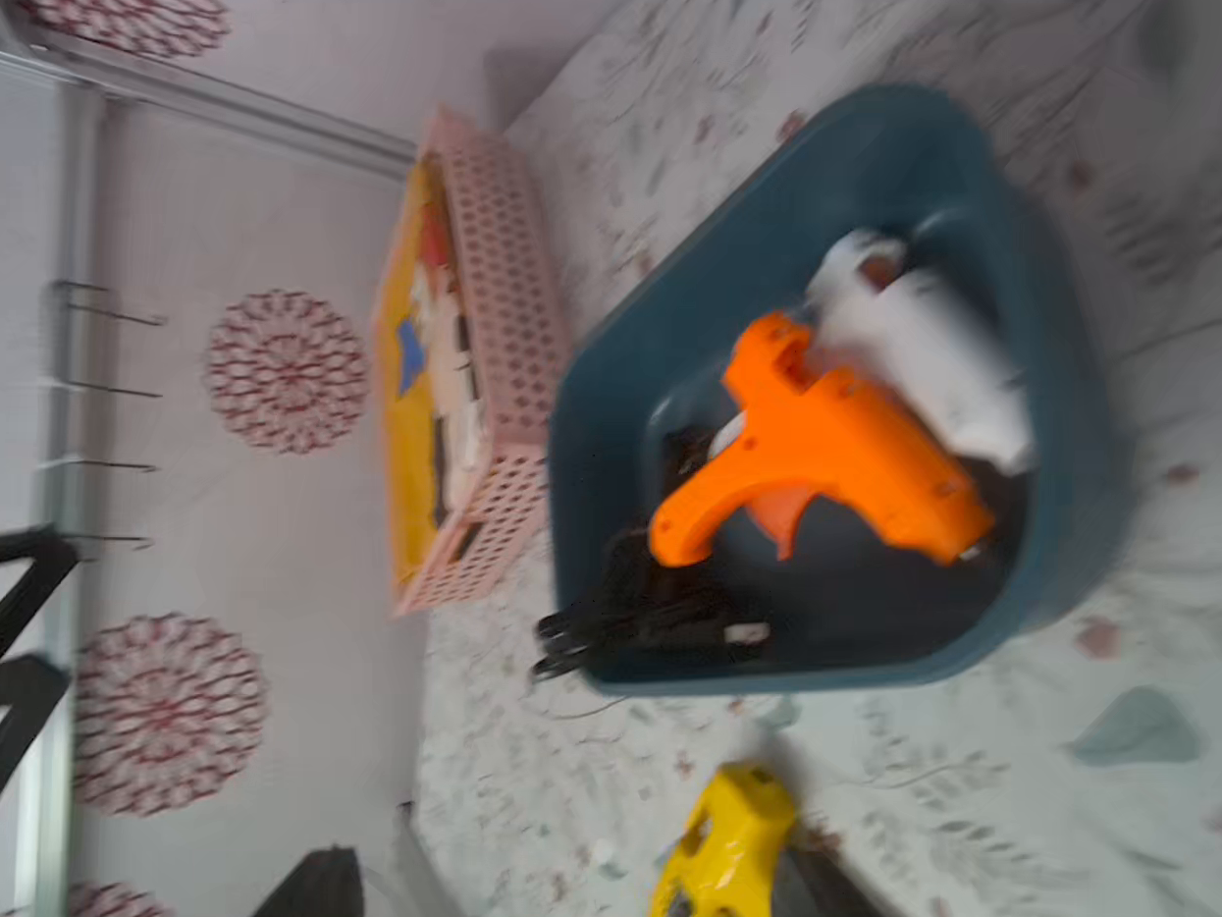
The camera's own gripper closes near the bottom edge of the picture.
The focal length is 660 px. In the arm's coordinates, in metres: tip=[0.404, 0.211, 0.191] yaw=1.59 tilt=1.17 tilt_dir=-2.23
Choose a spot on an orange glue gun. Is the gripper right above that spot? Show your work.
Orange glue gun: pixel (829, 437)
Spot straight below the gripper: (1142, 771)
Gap right in the picture ~ -0.059 m
Gap up in the picture ~ 0.096 m
Picture right, in the arm's axes = (cos(yaw), sin(yaw)) = (cos(1.59), sin(1.59)) = (-0.019, 1.000)
Picture up, in the arm's axes = (-sin(yaw), cos(yaw)) = (-1.000, -0.019)
Move = gap right * picture right + gap up * picture up = -0.059 * (-0.019, 1.000) + 0.096 * (-1.000, -0.019) = (-0.095, -0.061) m
New position = tip + move = (0.404, 0.211) + (-0.095, -0.061) = (0.309, 0.150) m
Length of the move = sqrt((-0.095)**2 + (-0.061)**2) = 0.113 m
Lined up (within 0.02 m)? 0.113 >= 0.02, so no
